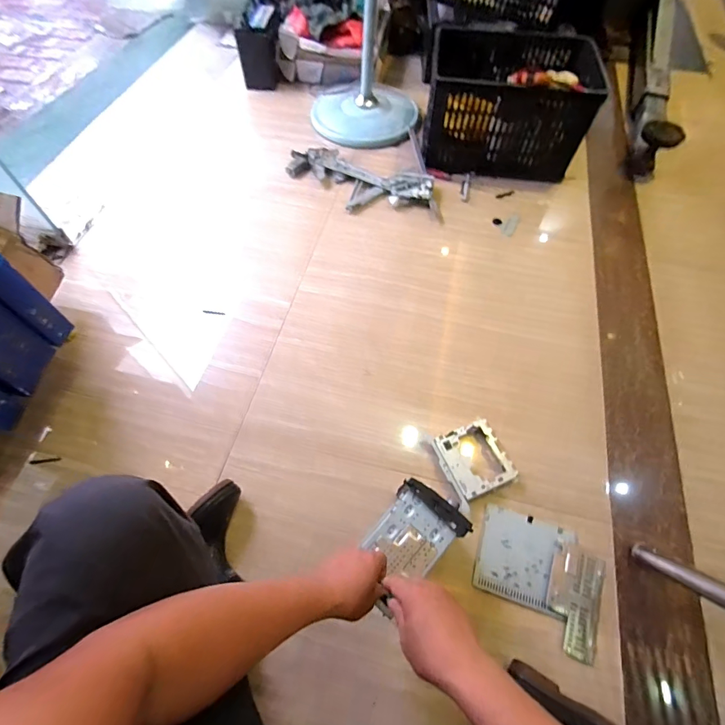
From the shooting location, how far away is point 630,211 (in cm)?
126.5

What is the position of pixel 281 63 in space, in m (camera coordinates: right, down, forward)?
(-0.334, -1.225, 1.622)

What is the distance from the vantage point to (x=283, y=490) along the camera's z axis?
834mm

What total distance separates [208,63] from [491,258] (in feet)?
5.33

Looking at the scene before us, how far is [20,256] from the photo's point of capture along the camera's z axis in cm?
87.6

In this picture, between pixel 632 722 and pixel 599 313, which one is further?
pixel 599 313

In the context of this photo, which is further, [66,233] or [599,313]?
[66,233]

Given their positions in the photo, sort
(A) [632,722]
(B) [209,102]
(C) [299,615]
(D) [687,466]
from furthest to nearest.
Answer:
1. (B) [209,102]
2. (D) [687,466]
3. (A) [632,722]
4. (C) [299,615]

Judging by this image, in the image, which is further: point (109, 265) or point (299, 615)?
point (109, 265)

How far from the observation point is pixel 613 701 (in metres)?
0.68

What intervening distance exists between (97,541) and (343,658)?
0.53 m

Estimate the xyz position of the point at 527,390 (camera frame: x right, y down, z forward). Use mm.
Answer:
(388, 67, 931)

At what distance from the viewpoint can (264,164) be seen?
167.4cm

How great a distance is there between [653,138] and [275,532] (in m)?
1.56

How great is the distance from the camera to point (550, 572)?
2.506 feet

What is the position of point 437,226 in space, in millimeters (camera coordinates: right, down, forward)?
(235, -425, 1237)

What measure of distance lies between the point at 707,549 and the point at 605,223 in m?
0.93

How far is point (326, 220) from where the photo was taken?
1225 mm

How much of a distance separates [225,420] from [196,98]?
1.54m

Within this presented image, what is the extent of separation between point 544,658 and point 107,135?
198.1 cm

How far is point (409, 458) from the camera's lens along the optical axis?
0.86m

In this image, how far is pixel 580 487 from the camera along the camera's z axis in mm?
837

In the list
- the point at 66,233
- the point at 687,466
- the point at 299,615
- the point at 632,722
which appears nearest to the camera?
the point at 299,615
